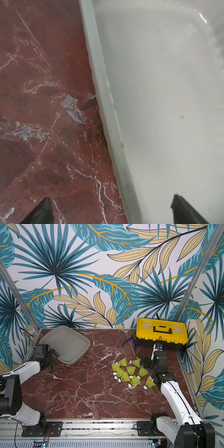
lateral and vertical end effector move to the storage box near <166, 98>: right 7cm, then up 1cm
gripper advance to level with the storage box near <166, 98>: 13cm
